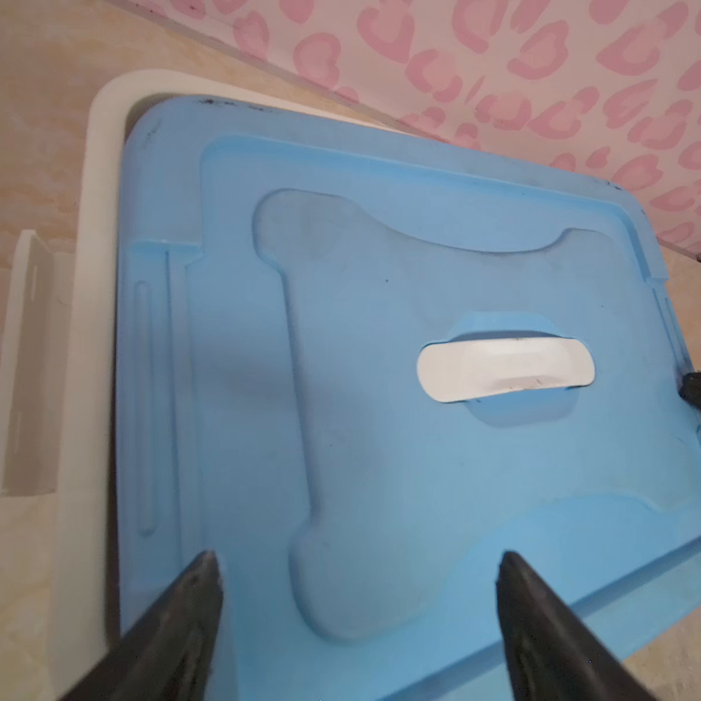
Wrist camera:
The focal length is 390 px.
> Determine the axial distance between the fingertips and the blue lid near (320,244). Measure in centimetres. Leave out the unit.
10.8
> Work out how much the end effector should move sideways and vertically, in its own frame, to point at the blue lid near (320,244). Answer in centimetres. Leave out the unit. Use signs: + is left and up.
1.3, 5.0
